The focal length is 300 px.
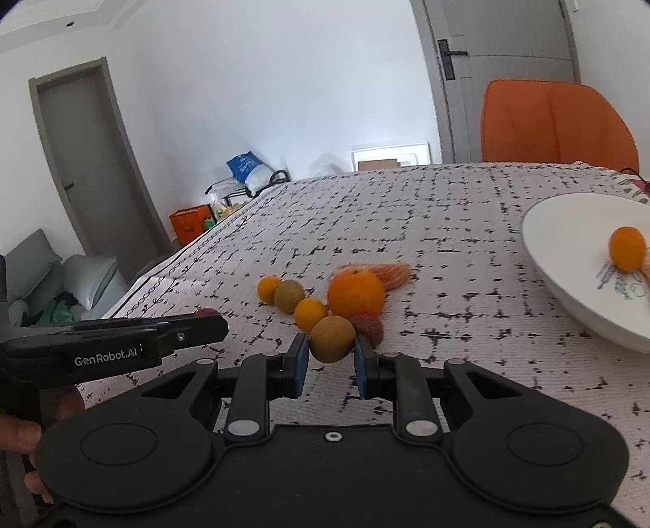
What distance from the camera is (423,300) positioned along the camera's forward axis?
21.7 centimetres

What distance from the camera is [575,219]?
211 mm

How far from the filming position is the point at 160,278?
1.164 ft

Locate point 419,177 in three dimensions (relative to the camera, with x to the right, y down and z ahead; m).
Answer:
(0.134, -0.142, 0.449)

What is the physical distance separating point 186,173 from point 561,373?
8.667 ft

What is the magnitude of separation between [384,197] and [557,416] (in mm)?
375

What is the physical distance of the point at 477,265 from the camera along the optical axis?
0.764 feet

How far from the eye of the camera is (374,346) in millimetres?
186

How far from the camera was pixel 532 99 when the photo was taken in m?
0.551

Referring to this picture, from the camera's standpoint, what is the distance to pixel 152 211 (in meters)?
2.325

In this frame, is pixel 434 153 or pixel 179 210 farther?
pixel 179 210

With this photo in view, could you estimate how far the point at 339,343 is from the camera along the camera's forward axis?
0.126 m

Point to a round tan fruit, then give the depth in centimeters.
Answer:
(332, 338), 12.7 centimeters

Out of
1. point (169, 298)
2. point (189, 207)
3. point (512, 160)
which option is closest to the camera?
point (169, 298)

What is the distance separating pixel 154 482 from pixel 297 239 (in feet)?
1.037

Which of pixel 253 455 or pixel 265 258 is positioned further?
pixel 265 258

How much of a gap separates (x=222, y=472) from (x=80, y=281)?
5.859 feet

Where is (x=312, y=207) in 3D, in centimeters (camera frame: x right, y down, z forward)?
(-3.2, -8.8, 43.6)
